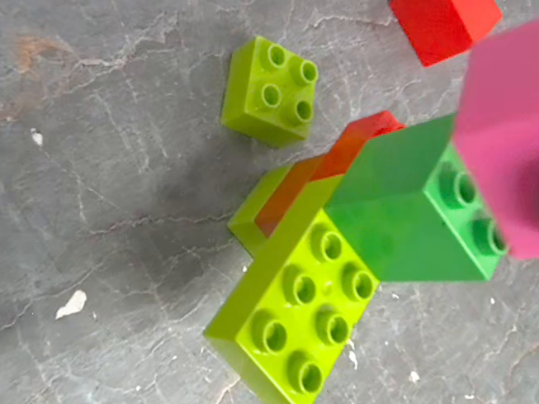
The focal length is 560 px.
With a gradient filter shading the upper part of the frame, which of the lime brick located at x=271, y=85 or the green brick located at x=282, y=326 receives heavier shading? the lime brick
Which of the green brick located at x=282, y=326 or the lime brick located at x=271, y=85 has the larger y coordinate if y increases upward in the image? the lime brick
